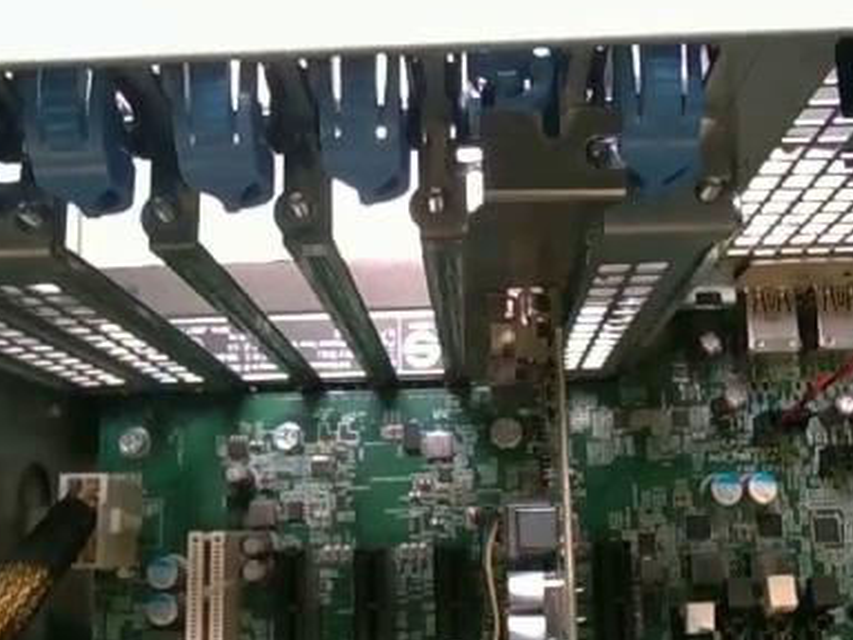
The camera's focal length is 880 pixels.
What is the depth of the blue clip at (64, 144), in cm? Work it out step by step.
True size ≈ 1.4 cm
Endpoints: (26, 153), (126, 130)
Apparent size = √((126 - 26)² + (153 - 130)²) = 103 px
Distance = focal length · true size / apparent size = 880 · 1.4 / 103 = 12.0 cm
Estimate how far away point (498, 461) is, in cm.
23.3
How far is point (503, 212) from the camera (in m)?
0.13
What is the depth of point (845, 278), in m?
0.22
